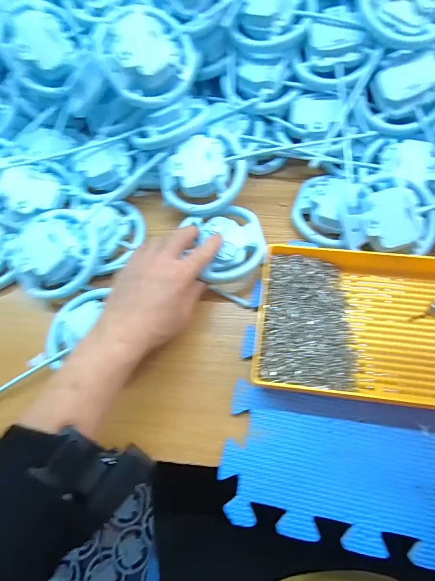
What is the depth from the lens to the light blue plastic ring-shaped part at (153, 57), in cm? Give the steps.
Edge pixels: (116, 11), (177, 98)
Actual size across the view ≈ 11.7 cm
Apparent size = √((177 − 116)² + (98 − 11)²) = 106 px
Focal length ≈ 310 px
Depth = focal length × actual size / apparent size = 310 × 11.7 / 106 = 34.2 cm
